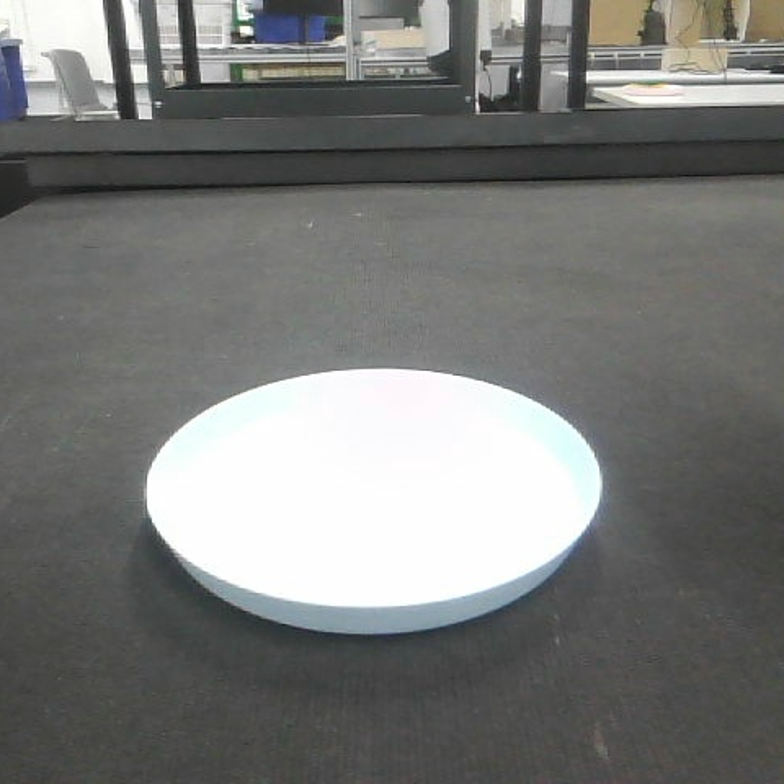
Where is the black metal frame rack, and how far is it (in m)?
(195, 98), 1.755 m
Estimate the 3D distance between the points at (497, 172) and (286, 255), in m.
0.400
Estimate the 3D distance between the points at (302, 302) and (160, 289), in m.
0.125
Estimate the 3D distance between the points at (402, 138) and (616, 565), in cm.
78.2
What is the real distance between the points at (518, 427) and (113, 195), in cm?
79.5
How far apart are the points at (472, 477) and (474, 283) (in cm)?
30.5
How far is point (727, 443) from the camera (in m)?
0.393
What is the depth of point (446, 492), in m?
0.344
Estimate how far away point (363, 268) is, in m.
0.672
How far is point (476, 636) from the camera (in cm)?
26.9
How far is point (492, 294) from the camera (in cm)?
60.8
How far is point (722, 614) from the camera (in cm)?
27.7
